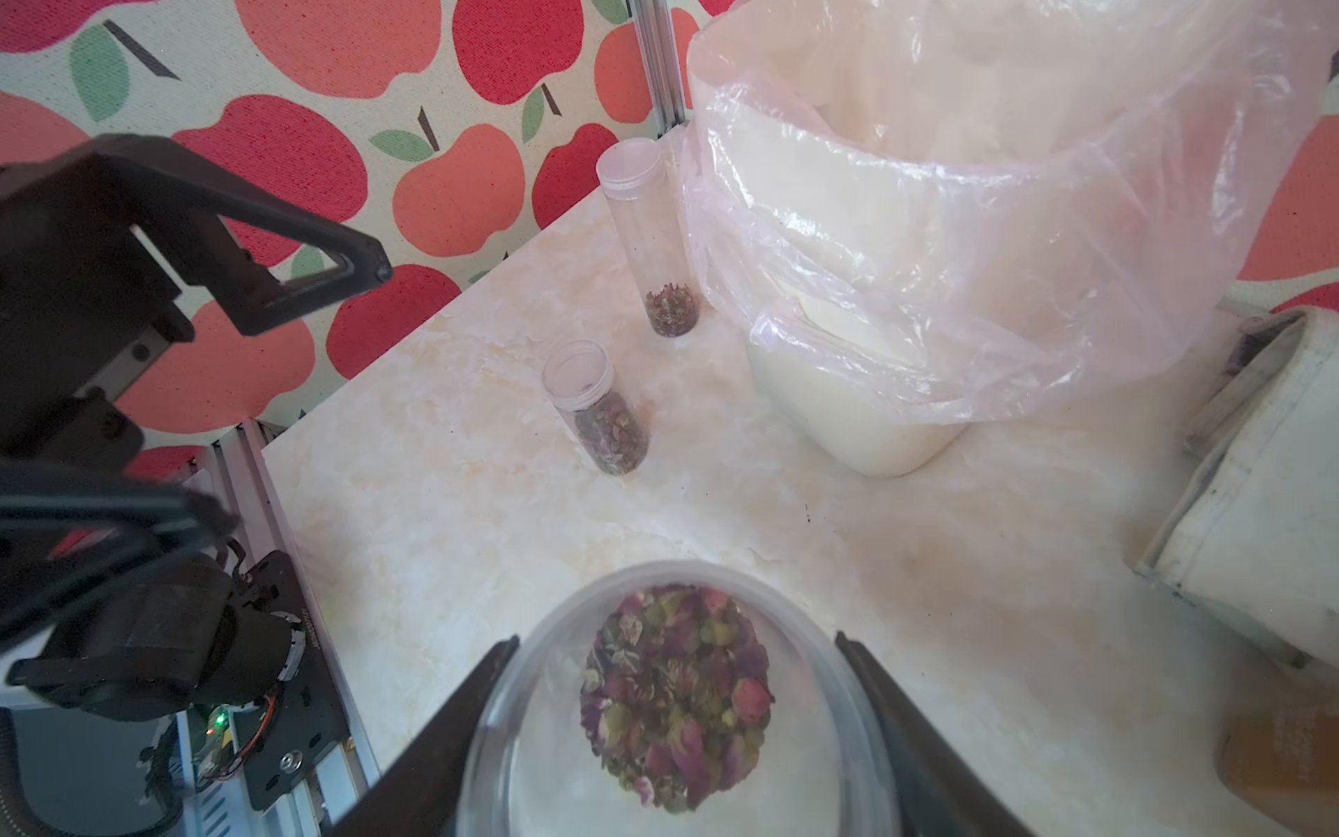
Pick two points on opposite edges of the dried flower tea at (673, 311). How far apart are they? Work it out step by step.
Real span ≈ 5.3 cm
Edges: (664, 286), (682, 334)
Span in the image = √((682 − 664)² + (334 − 286)²) = 51 px
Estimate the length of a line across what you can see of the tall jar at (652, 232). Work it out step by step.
Real span ≈ 18.2 cm
Edges: (622, 141), (686, 333)
Span in the image = √((686 − 622)² + (333 − 141)²) = 202 px
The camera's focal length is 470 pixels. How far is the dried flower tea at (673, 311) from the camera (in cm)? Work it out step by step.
Distance from the camera = focal length × real span ÷ span in the image = 470 × 5.3 ÷ 51 = 48.8 cm
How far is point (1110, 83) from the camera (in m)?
0.262
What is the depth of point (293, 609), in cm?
42.1
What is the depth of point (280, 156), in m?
0.485
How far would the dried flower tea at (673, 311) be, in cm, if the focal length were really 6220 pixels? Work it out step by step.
Distance from the camera = focal length × real span ÷ span in the image = 6220 × 5.3 ÷ 51 = 646.4 cm
